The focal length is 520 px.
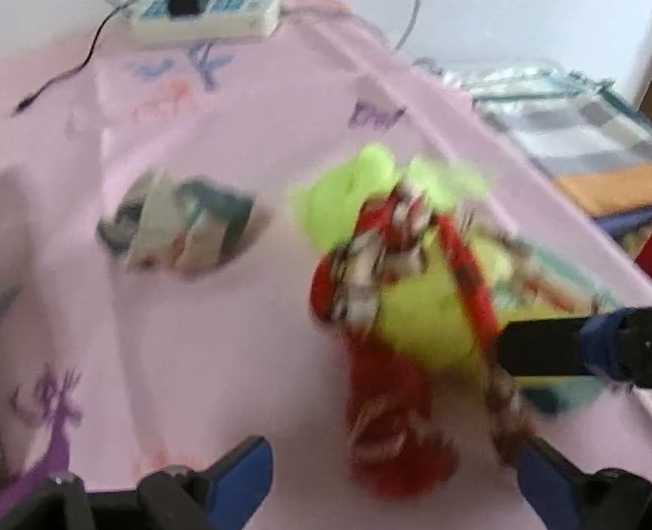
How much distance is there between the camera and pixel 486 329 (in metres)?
0.208

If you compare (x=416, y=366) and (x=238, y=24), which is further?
(x=238, y=24)

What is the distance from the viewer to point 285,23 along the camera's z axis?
0.573 m

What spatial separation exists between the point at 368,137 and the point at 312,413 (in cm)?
23.8

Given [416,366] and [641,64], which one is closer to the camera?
[416,366]

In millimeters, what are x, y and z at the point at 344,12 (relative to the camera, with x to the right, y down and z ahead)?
(14, -325, 618)

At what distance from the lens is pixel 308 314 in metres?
0.281

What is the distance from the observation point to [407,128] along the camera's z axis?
0.413 m

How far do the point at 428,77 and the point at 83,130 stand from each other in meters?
0.326

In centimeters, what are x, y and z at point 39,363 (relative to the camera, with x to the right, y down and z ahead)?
(-16.0, 4.9, 25.4)

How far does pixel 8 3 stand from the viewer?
490 mm

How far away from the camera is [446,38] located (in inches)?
32.65

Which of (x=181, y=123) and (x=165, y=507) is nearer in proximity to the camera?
(x=165, y=507)

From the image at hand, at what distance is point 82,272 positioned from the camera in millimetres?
295

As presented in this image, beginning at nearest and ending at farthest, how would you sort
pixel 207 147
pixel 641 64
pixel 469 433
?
pixel 469 433
pixel 207 147
pixel 641 64

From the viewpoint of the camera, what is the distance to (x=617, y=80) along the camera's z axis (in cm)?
110.0

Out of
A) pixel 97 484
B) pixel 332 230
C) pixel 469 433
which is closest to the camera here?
pixel 97 484

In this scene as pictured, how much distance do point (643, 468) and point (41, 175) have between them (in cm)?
45.3

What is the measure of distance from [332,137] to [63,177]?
212 mm

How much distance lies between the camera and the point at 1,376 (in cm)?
24.8

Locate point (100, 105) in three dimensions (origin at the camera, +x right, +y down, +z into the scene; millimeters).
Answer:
(-211, -148, 435)

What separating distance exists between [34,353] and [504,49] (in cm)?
92.9

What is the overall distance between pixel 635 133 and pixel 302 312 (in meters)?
0.600
